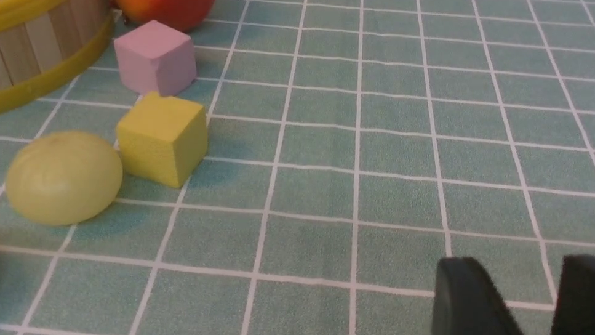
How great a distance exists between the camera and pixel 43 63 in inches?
13.93

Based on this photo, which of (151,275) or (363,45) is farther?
(363,45)

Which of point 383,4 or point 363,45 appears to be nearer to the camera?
point 363,45

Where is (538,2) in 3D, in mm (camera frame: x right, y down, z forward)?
(206, -141, 480)

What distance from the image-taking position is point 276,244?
28.5cm

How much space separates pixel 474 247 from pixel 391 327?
0.220 ft

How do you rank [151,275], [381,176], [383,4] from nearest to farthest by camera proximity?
[151,275] → [381,176] → [383,4]

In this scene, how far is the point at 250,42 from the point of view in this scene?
42.1 centimetres

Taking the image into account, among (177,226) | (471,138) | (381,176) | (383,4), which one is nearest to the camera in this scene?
(177,226)

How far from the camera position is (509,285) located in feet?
0.89

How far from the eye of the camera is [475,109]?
0.37m

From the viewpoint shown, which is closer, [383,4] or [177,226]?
[177,226]

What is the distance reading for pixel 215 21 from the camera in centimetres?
44.0

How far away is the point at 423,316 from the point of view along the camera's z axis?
25.8cm

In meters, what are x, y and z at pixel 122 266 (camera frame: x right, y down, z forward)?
(-0.085, 0.048, 0.271)

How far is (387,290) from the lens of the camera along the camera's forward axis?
268mm

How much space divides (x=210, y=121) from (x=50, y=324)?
0.15 metres

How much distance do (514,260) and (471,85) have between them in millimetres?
150

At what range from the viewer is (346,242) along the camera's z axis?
11.30 inches

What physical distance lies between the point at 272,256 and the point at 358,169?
0.263ft

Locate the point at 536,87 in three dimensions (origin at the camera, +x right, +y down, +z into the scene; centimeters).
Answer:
(16.7, -5.6, 39.0)

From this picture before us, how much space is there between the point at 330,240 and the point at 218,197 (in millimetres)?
66

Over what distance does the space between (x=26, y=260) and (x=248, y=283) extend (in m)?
0.11
